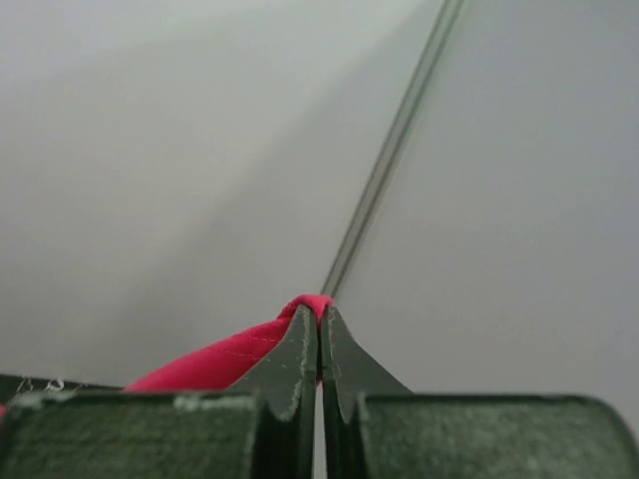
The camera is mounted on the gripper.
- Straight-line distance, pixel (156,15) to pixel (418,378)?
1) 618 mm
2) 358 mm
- 1)
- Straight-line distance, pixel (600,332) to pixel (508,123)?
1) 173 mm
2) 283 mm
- 2)
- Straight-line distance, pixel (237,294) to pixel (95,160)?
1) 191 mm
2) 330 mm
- 2)
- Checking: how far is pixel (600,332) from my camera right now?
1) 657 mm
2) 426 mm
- 2)
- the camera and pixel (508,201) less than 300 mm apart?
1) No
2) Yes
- 1)
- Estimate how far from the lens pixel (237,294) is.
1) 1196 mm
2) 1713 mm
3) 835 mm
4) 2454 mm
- 3)
